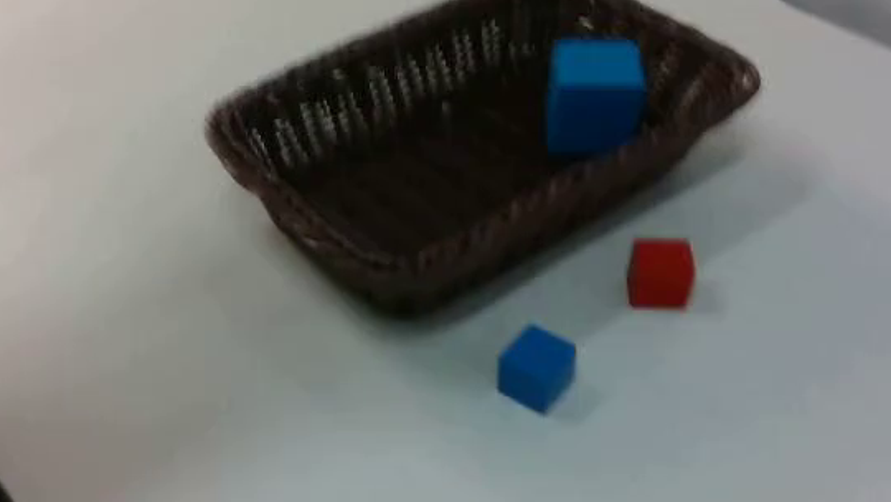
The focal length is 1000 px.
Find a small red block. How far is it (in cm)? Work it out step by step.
Pixel: (662, 271)
Opposite edges: (660, 240), (660, 307)
Span in pixels = 307 - 240 = 67 px
Real span ≈ 3.7 cm
Depth = focal length · real span / span in pixels = 1000 · 3.7 / 67 = 55.2 cm
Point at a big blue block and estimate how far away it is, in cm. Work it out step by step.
Pixel: (596, 99)
Opposite edges: (548, 97), (645, 97)
Span in pixels = 645 - 548 = 97 px
Real span ≈ 5.6 cm
Depth = focal length · real span / span in pixels = 1000 · 5.6 / 97 = 57.7 cm
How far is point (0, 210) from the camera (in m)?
0.630
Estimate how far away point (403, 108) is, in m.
0.653
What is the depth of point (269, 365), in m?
0.533
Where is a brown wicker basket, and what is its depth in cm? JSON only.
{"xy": [393, 156], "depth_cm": 64.1}
